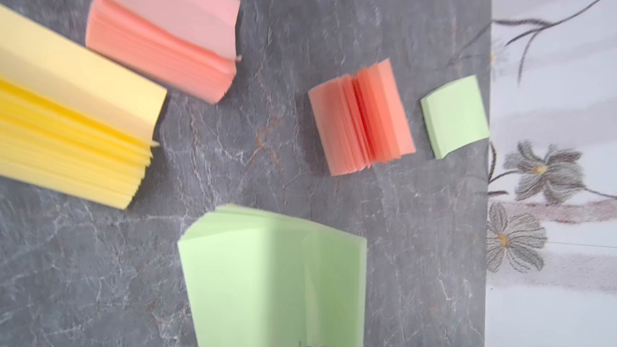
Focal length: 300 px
Query: To pick up the green page at x=453, y=107, how wide is it across (inches)? Format: JSON
Result: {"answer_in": 3.3}
